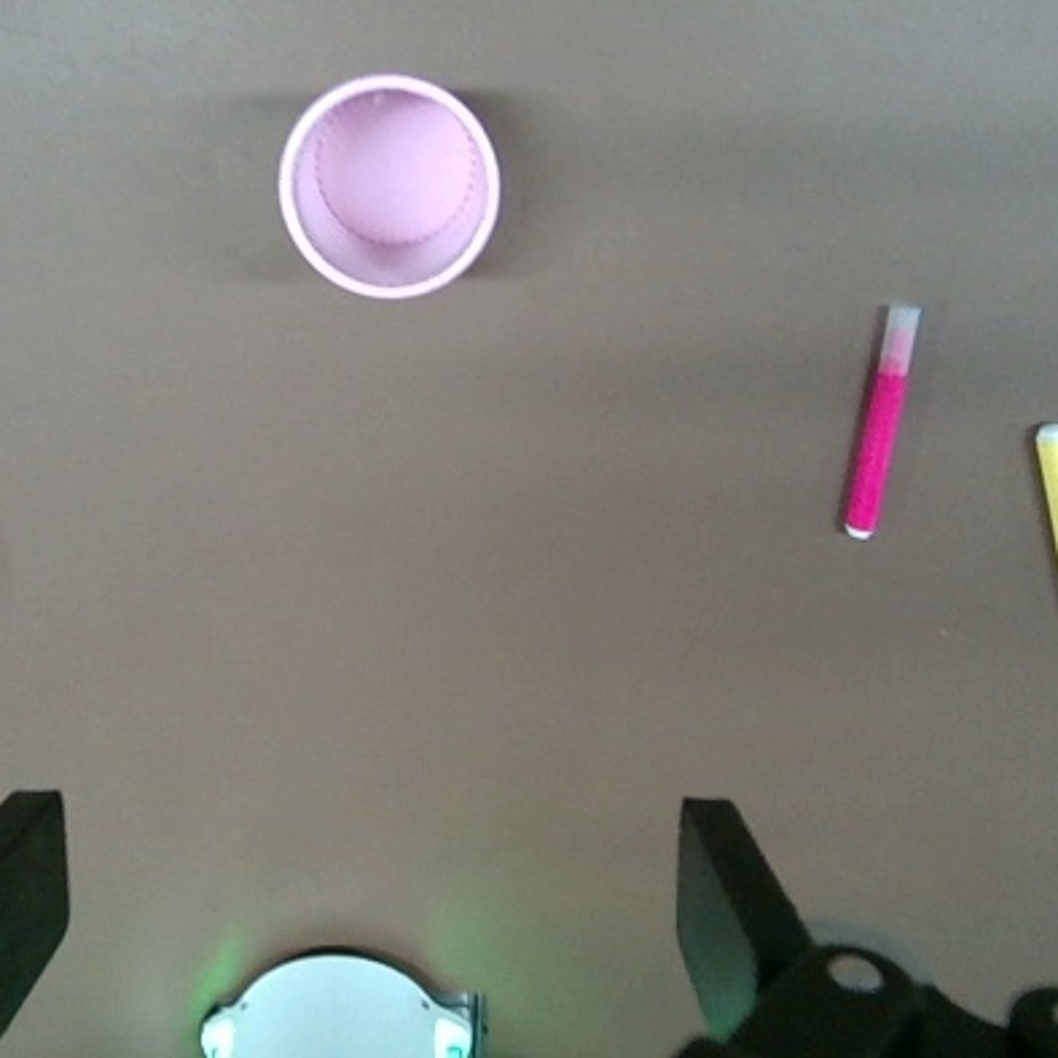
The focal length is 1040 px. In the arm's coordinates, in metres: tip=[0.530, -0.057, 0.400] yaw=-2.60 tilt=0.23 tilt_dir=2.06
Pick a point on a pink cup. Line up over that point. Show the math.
Pink cup: pixel (390, 189)
Going straight down, the gripper lands at: (425, 345)
Offset right in the picture ≈ -0.015 m
Offset up in the picture ≈ 0.081 m
Picture right, in the arm's axes = (cos(yaw), sin(yaw)) = (cos(-2.60), sin(-2.60)) = (-0.857, -0.516)
Picture up, in the arm's axes = (-sin(yaw), cos(yaw)) = (0.516, -0.857)
Move = offset right · picture right + offset up · picture up = -0.015 · (-0.857, -0.516) + 0.081 · (0.516, -0.857) = (0.055, -0.062) m
Goal = tip + move = (0.530, -0.057) + (0.055, -0.062) = (0.585, -0.119) m
Length of the move = √(0.055² + (-0.062)²) = 0.083 m
Lined up before the move (within 0.02 m)? 0.083 ≥ 0.02, so no
